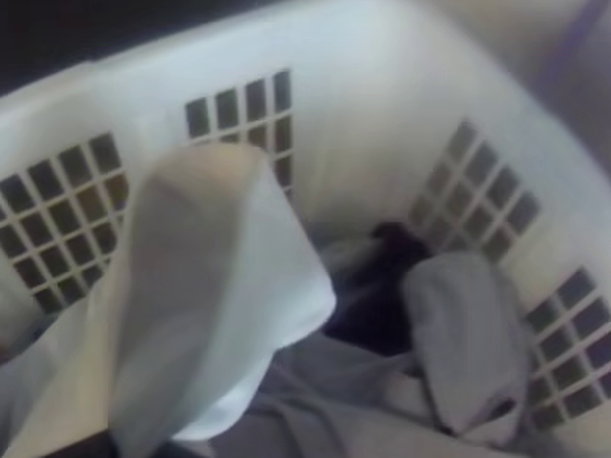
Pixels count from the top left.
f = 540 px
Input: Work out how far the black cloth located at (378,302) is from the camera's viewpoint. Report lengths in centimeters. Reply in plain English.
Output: I'd estimate 38.2cm.
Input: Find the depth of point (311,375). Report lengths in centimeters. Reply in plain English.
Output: Estimated at 30.2cm.
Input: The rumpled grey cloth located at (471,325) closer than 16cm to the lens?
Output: No.
